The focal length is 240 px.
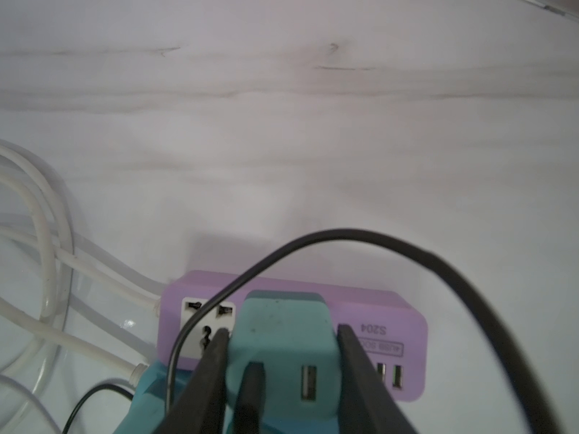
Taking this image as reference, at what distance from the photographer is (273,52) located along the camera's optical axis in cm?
16.8

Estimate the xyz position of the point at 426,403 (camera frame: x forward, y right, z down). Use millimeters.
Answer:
(170, 89, 114)

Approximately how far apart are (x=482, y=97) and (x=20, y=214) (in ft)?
1.12

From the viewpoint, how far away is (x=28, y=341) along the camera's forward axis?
0.17 meters

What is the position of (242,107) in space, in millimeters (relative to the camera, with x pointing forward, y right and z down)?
(168, -34, -73)

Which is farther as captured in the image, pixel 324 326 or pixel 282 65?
pixel 282 65

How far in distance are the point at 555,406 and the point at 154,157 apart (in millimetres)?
305

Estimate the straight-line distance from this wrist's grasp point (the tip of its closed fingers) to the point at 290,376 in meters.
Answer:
0.01

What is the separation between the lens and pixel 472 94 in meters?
0.17

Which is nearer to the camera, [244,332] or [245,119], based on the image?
[244,332]

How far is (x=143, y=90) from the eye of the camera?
0.556 ft

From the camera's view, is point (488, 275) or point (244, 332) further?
point (488, 275)

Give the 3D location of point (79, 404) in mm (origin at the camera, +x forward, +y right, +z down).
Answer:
(175, -157, 130)

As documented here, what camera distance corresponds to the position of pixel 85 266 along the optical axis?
16.5 cm

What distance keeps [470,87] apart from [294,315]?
17.9 cm

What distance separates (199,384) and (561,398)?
0.749 ft

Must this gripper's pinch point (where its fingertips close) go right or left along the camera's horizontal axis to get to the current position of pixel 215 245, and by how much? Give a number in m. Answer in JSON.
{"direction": "left", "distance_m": 0.047}

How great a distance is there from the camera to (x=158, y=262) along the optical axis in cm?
17.2

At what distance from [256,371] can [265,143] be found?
0.425 ft

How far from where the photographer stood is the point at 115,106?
6.70 inches

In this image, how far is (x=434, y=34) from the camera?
0.545 ft

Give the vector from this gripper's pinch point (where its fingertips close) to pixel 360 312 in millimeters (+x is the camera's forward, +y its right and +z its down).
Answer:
(45, 45, 3)

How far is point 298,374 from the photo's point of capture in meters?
0.09

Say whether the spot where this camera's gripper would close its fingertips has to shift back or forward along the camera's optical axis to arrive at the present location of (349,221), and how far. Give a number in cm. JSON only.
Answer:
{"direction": "forward", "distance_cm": 7.1}

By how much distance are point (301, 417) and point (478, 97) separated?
0.656 feet
